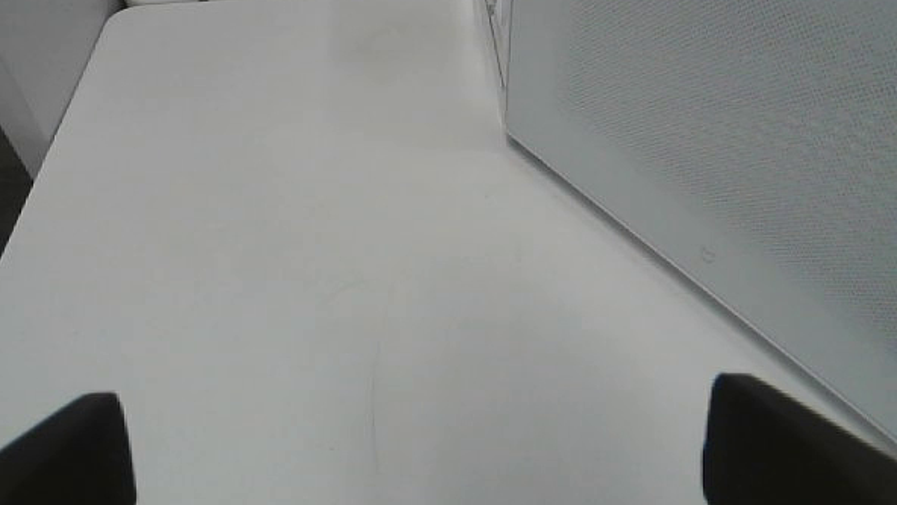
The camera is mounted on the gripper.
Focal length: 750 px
Should the hand be moved left or right to match up with the microwave at column 696, row 56? Answer in JSON.
Answer:
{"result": "right"}
From the end effector's own viewpoint, up or down to point at the microwave at column 696, row 56? Answer in JSON.
Answer:
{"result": "up"}
What's the along-axis gap between the gripper tips and the microwave at column 696, row 56, in centimetres? Answer in JSON.
Answer:
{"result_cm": 25.2}
